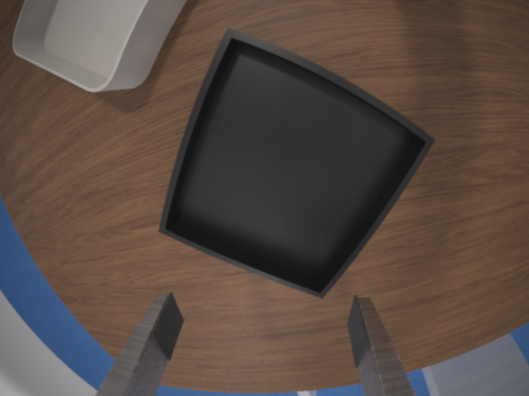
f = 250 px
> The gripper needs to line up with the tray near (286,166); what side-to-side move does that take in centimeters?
0.9 centimeters to the right.
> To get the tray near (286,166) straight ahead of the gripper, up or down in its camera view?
Up.
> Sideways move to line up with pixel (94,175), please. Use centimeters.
20.1 centimeters to the left.
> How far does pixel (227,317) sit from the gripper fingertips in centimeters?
Approximately 24.3 centimeters.
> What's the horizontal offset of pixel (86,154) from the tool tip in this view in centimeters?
20.7 centimeters to the left.
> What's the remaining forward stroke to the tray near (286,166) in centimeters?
Approximately 13.9 centimeters.
